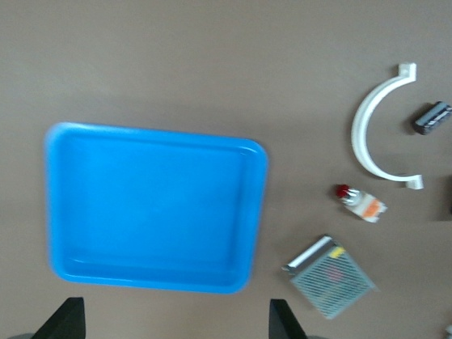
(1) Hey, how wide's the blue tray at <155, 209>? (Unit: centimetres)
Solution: 33.8cm
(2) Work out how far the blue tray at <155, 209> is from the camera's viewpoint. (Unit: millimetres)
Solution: 523mm
